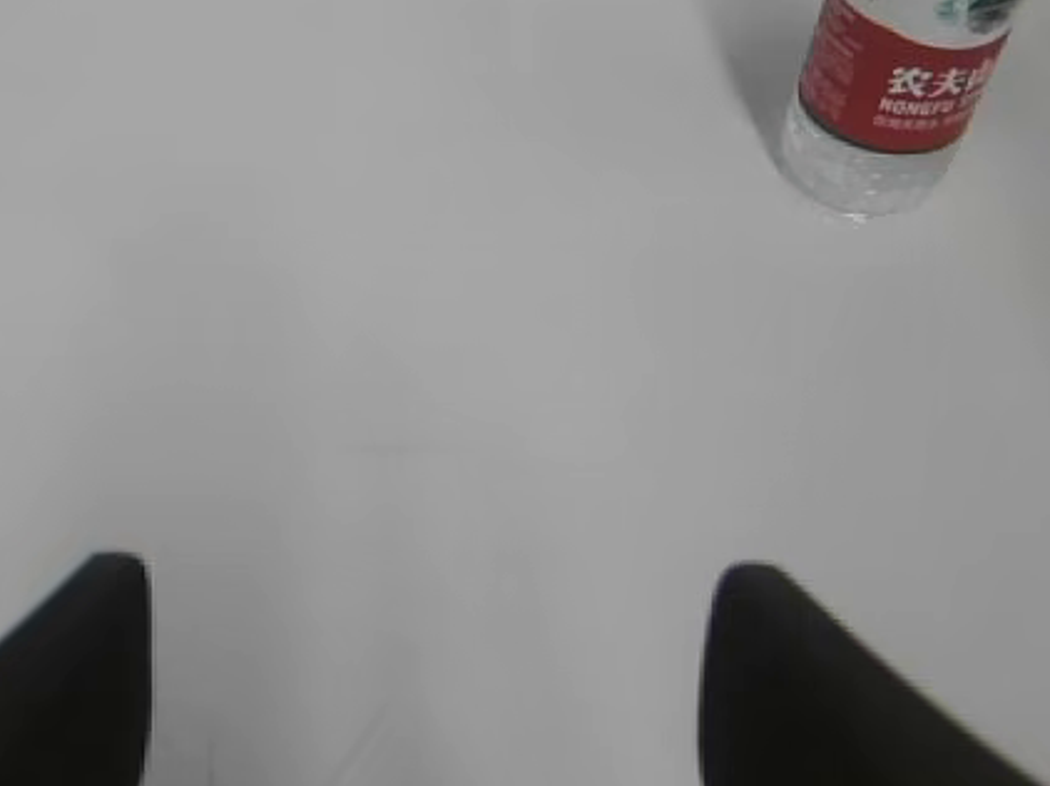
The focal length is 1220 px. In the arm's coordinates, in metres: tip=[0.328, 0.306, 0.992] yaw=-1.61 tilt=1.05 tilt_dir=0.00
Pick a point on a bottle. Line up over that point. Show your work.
Bottle: at (914, 33)
Spot straight below the gripper: below the picture
Error right in the picture ≈ 0.148 m
Error up in the picture ≈ 0.268 m
Picture right, in the arm's axes = (cos(yaw), sin(yaw)) = (cos(-1.61), sin(-1.61)) = (-0.039, -0.999)
Picture up, in the arm's axes = (-sin(yaw), cos(yaw)) = (0.999, -0.039)
Move = error right × picture right + error up × picture up = 0.148 × (-0.039, -0.999) + 0.268 × (0.999, -0.039) = (0.262, -0.158) m
New position = tip + move = (0.328, 0.306) + (0.262, -0.158) = (0.590, 0.148) m
Distance to move = √(0.262² + (-0.158)²) = 0.306 m
Lined up already (within 0.02 m)? 0.306 ≥ 0.02, so no
